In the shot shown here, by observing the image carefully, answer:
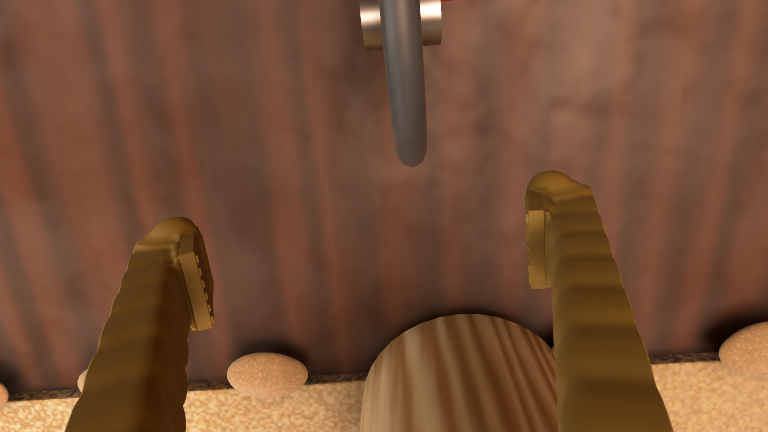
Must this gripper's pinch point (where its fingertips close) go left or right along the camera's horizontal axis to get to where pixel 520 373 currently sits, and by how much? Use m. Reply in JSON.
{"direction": "right", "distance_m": 0.085}

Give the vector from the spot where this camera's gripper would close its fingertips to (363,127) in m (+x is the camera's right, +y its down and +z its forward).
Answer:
(-0.005, -0.064, 0.089)

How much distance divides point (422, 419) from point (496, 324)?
9.7 centimetres

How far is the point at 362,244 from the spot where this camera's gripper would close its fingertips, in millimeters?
116

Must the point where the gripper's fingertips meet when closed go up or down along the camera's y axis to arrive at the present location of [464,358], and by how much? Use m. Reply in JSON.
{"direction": "down", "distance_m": 0.075}

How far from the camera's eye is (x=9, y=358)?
1.283 ft

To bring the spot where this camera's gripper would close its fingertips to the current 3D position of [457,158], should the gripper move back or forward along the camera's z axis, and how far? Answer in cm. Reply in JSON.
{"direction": "forward", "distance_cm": 9.4}

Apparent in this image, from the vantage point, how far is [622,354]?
10.4cm

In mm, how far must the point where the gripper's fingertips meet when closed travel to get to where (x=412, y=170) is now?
108

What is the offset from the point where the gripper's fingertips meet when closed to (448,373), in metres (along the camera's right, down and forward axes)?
(0.044, 0.081, 0.059)

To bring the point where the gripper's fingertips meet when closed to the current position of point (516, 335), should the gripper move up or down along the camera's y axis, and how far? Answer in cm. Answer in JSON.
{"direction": "down", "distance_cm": 6.9}

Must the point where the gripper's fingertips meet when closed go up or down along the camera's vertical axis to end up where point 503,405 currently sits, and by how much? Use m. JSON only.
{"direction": "down", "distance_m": 0.088}

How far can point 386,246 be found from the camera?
349 millimetres

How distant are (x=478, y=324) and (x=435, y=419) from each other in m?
0.089

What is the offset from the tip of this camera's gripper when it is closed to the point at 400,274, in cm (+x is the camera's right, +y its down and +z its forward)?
(1.9, 3.2, 12.2)

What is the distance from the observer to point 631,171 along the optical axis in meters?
0.326

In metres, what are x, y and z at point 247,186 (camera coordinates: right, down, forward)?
(-0.090, -0.019, 0.338)

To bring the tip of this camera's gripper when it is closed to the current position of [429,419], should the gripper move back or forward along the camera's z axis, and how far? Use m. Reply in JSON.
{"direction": "forward", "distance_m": 0.030}

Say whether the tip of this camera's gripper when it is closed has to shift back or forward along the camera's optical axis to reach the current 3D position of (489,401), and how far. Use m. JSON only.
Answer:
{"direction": "forward", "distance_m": 0.033}

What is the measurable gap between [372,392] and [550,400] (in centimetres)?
11.2
